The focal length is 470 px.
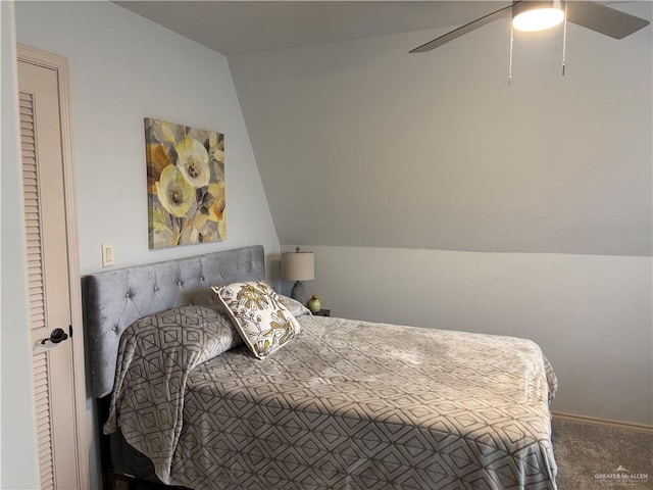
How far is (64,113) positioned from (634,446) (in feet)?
12.3

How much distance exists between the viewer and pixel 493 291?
141 inches

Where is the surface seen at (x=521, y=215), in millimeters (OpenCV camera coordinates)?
(1379, -205, 3299)

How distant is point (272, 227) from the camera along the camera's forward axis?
409cm

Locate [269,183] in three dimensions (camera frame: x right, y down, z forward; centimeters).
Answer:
(-46, -51, 382)

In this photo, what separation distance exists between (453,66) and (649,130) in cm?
116

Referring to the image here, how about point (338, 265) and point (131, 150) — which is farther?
point (338, 265)

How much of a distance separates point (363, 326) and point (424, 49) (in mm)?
1757

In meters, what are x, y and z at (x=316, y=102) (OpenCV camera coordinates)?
(-0.07, -0.98, 3.23)

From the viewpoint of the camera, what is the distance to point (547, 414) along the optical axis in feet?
6.23

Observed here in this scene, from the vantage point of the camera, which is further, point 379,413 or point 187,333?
point 187,333

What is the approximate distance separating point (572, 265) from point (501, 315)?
62cm

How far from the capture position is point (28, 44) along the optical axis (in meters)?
1.95

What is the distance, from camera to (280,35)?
110 inches

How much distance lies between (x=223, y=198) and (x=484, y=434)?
227 cm

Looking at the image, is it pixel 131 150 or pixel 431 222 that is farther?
pixel 431 222

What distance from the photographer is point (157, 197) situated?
266 cm

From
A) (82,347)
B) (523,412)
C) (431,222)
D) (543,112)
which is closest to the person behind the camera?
(523,412)

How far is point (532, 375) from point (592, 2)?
63.6 inches

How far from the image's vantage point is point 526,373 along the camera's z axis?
2283mm

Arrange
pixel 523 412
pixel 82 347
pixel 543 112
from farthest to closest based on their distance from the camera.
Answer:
pixel 543 112 > pixel 82 347 > pixel 523 412

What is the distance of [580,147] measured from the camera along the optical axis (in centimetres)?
285

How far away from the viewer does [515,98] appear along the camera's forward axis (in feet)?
9.12
